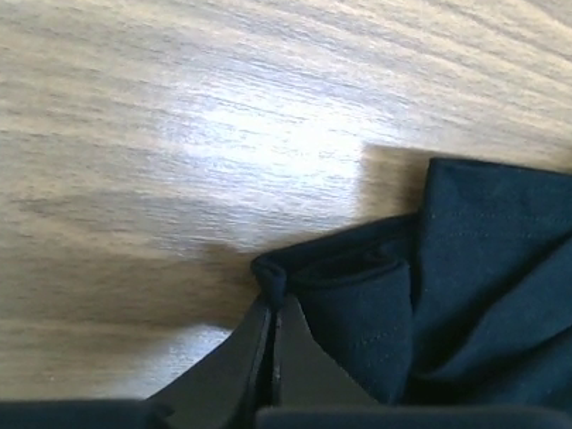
Question: Can you tell how far the black shirt at (550, 258) is from the camera?
(A) 12.4cm
(B) 17.7cm
Answer: B

Question: What's the depth of pixel (254, 45) in this frame?
(A) 8.5cm
(B) 14.1cm
Answer: B

Question: I wonder if pixel (442, 311) is further away from the camera than pixel (13, 41).
(A) Yes
(B) No
Answer: A

